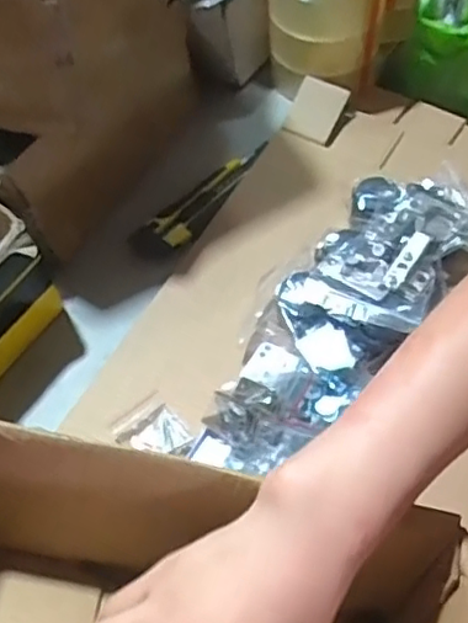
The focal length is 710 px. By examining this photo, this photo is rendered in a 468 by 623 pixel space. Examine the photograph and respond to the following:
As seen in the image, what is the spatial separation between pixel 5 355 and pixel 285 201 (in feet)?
0.970

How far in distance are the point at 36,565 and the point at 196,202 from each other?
1.278ft

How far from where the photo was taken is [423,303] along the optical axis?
57.3 cm

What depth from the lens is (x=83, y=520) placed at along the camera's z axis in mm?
396

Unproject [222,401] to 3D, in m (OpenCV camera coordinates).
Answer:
(-0.009, 0.068, 0.529)

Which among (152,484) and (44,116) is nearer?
(152,484)

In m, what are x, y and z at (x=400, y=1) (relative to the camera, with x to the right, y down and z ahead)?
(0.185, -0.340, 0.814)

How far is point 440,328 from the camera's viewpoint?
0.367 meters

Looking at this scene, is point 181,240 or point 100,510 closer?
point 100,510

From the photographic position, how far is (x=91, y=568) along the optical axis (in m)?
0.427

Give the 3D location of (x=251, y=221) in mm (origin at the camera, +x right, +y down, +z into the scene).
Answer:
(17, -85, 691)

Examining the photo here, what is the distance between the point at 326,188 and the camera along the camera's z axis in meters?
0.692

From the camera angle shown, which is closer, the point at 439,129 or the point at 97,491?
the point at 97,491

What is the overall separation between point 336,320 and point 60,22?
29.3cm

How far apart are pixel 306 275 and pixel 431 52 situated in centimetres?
32.1

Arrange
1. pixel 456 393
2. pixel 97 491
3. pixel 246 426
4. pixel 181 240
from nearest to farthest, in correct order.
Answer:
pixel 456 393, pixel 97 491, pixel 246 426, pixel 181 240

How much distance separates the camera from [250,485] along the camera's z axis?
1.194ft

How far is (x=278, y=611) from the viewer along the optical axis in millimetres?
313

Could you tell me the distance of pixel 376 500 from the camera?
321mm

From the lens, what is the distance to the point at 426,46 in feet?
2.455

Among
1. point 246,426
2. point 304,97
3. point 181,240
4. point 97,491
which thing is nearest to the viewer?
point 97,491

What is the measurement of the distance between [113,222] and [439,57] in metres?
0.385

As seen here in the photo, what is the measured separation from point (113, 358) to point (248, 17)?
1.295ft
